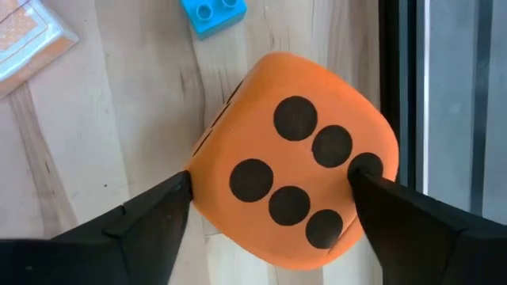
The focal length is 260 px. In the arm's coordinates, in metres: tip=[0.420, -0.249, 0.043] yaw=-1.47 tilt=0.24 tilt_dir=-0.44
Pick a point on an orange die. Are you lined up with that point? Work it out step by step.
Orange die: pixel (295, 163)
Going straight down, the gripper lands at: (276, 184)
Offset right in the picture ≈ 0.003 m
Offset up in the picture ≈ 0.012 m
Picture right, in the arm's axes = (cos(yaw), sin(yaw)) = (cos(-1.47), sin(-1.47)) = (0.101, -0.995)
Picture up, in the arm's axes = (-sin(yaw), cos(yaw)) = (0.995, 0.101)
Move = offset right × picture right + offset up × picture up = 0.003 × (0.101, -0.995) + 0.012 × (0.995, 0.101) = (0.012, -0.002) m
Goal = tip + move = (0.420, -0.249) + (0.012, -0.002) = (0.432, -0.251) m
Length of the move = √(0.012² + (-0.002)²) = 0.012 m
Lined up (within 0.02 m)? 0.012 < 0.02, so yes
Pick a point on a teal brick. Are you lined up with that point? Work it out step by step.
Teal brick: pixel (215, 13)
Going straight down, the gripper lands at: (276, 184)
Offset right in the picture ≈ -0.025 m
Offset up in the picture ≈ 0.077 m
Picture right, in the arm's axes = (cos(yaw), sin(yaw)) = (cos(-1.47), sin(-1.47)) = (0.101, -0.995)
Picture up, in the arm's axes = (-sin(yaw), cos(yaw)) = (0.995, 0.101)
Move = offset right × picture right + offset up × picture up = -0.025 × (0.101, -0.995) + 0.077 × (0.995, 0.101) = (0.074, 0.033) m
Goal = tip + move = (0.420, -0.249) + (0.074, 0.033) = (0.494, -0.216) m
Length of the move = √(0.074² + 0.033²) = 0.081 m
Lined up (within 0.02 m)? 0.081 ≥ 0.02, so no
